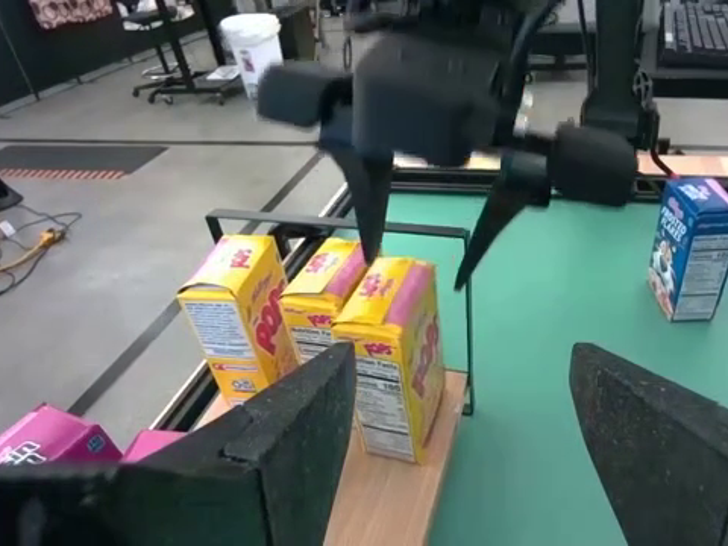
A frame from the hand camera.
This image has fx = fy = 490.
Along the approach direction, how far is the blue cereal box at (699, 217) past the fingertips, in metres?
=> 0.311
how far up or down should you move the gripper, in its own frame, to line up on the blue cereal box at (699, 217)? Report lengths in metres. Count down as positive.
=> +0.038
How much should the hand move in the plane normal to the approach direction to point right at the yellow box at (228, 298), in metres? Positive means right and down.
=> -0.130, +0.061
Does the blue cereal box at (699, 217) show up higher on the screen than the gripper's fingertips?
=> yes
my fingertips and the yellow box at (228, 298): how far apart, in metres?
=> 0.235
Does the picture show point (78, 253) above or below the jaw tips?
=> above
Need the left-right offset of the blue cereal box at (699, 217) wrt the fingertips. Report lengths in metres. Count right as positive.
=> +0.226
